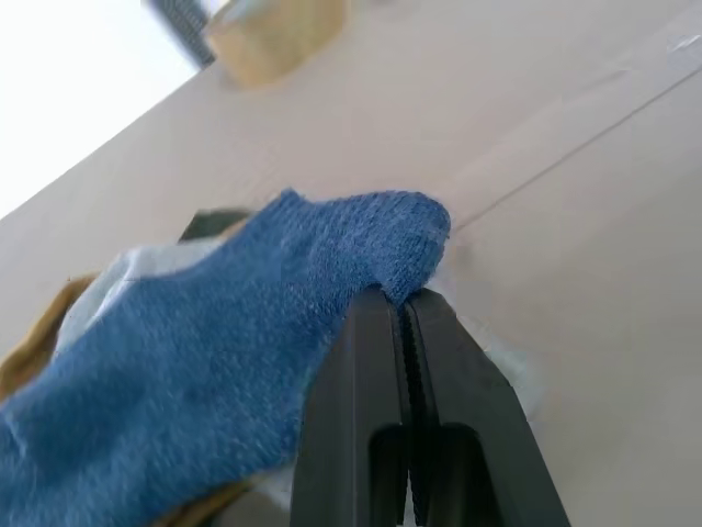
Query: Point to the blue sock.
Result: (210, 361)
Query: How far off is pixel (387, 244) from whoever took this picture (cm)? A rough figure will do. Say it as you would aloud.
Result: Ten centimetres
